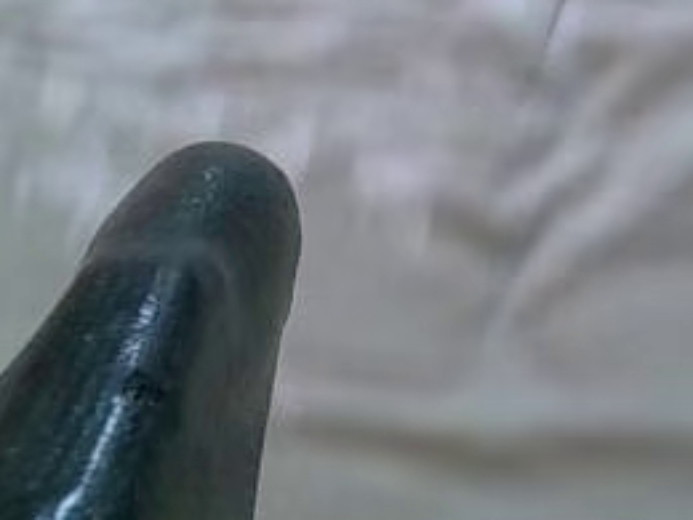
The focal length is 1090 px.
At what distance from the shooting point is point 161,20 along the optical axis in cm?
41.4

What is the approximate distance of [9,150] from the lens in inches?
15.43

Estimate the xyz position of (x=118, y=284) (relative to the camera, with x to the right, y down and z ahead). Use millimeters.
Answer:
(-15, 1, 75)

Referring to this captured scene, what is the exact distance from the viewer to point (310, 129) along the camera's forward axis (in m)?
0.388

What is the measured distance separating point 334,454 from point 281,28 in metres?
0.166

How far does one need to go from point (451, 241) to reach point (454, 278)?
0.55 inches

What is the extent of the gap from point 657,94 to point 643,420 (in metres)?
0.124

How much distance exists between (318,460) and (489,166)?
117mm

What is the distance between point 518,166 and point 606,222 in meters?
0.037

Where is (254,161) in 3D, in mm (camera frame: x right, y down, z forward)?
(-9, -10, 104)

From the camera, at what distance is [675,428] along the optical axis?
331 mm

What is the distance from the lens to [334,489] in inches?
13.09

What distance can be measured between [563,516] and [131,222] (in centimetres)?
26.2

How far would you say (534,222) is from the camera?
1.199 feet

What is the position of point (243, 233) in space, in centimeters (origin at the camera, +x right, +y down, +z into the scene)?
(-0.8, -0.2, 8.8)

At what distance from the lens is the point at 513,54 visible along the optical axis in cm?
39.6

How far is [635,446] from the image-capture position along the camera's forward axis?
1.083ft

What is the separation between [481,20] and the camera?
0.404 meters
